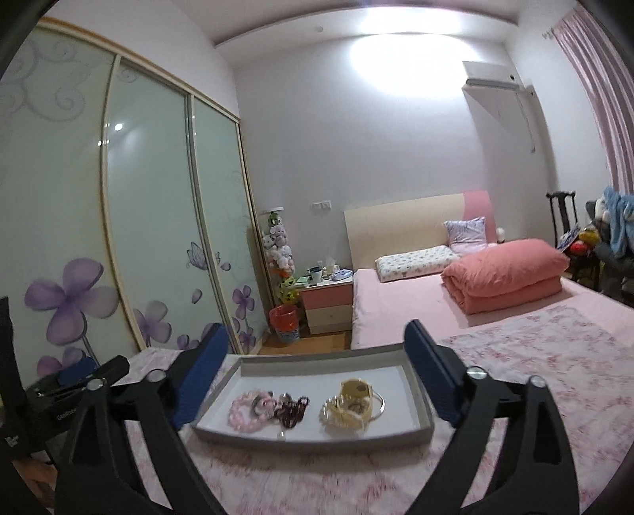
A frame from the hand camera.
In this picture, how far from the camera is the tray @ 313,433?
Answer:
0.9 feet
How far away from the viewer does the spot at 307,77 sit?
Answer:
6.8 feet
How much larger is the depth of the spot at 214,293 than that of the dark red beads @ 293,410?
Answer:
4.3 feet
What depth does the camera see the spot at 362,211 at?
Answer:
7.1 feet
If you measured from the camera, would the spot at 463,343 or the spot at 509,239 be closer?
Answer:
the spot at 463,343
If you stretched a string from the tray @ 313,433 straight to the spot at 362,211, how long would it be?
Answer:
6.7 feet
Which is nearest the camera out of the spot at 142,360 and the spot at 316,309?
Answer:
the spot at 142,360
